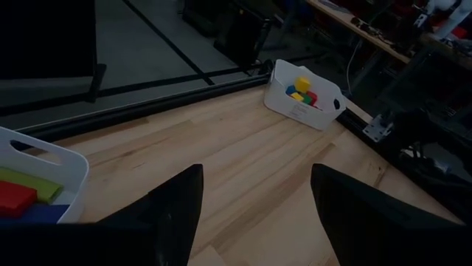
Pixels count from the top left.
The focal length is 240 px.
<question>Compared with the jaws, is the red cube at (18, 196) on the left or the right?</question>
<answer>I'm going with left.</answer>
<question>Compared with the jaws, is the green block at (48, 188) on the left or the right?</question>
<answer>I'm going with left.</answer>
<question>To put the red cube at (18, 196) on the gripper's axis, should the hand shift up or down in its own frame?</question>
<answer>Move the gripper down.</answer>
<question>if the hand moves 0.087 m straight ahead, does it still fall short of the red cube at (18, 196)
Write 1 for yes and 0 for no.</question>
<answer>1</answer>
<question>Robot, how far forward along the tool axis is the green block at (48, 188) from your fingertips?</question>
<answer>0.146 m or so.</answer>
